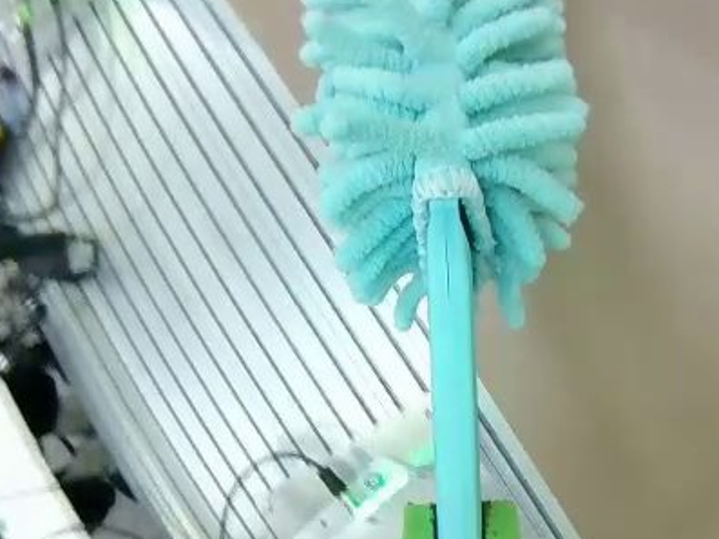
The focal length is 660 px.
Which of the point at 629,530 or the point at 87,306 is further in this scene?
the point at 87,306

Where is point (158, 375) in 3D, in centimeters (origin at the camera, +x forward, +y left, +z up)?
(73.6, 23.4, -11.8)

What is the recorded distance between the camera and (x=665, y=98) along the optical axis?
31.3 cm

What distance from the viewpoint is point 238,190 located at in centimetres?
63.8

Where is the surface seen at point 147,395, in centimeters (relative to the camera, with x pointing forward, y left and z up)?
(74.8, 25.3, -14.4)

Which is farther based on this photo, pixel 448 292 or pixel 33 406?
pixel 33 406

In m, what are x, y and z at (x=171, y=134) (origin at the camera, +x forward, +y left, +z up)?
(0.673, 0.198, 0.145)

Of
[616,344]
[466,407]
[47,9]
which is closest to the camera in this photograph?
[466,407]

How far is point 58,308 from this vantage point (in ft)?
2.64

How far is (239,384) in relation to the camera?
2.225 feet

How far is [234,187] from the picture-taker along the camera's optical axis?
640mm

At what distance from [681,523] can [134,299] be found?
2.014 feet

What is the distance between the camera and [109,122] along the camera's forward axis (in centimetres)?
71.8

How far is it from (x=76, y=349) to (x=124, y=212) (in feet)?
0.67

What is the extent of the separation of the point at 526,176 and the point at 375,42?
4.6cm

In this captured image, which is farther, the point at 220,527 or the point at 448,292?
the point at 220,527

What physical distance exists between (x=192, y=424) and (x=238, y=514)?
0.12 metres

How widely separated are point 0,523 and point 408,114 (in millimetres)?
873

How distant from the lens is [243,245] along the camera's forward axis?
2.116 ft

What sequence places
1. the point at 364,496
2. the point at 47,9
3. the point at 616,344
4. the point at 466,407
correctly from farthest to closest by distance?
the point at 47,9
the point at 364,496
the point at 616,344
the point at 466,407

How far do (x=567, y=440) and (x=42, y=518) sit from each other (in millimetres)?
652

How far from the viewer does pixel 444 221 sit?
0.432 feet

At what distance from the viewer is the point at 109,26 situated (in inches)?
27.80
